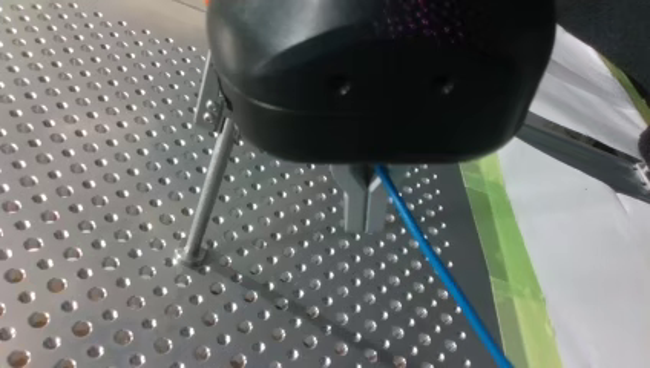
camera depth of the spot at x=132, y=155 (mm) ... 317
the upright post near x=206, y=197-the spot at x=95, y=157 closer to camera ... upright post near x=206, y=197
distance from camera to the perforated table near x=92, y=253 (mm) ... 263
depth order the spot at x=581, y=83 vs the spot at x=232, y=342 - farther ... spot at x=581, y=83
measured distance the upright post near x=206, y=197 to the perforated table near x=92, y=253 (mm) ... 77
